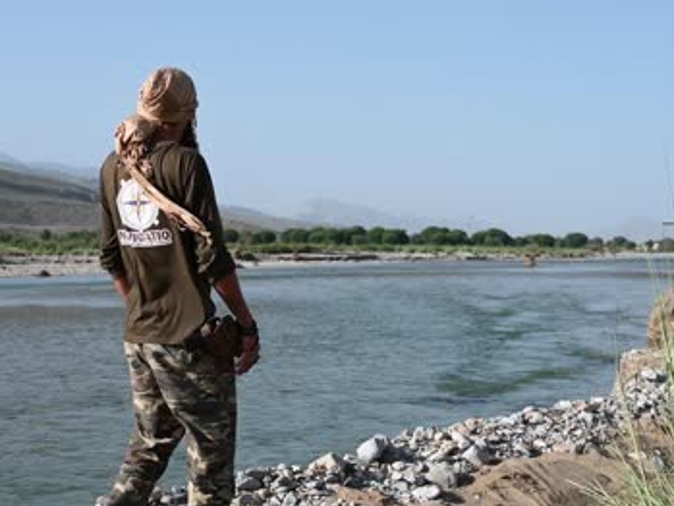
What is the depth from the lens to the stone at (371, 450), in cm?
737.1
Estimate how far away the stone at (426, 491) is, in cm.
609.8
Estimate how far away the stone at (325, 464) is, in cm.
693.6
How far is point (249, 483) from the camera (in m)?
6.637
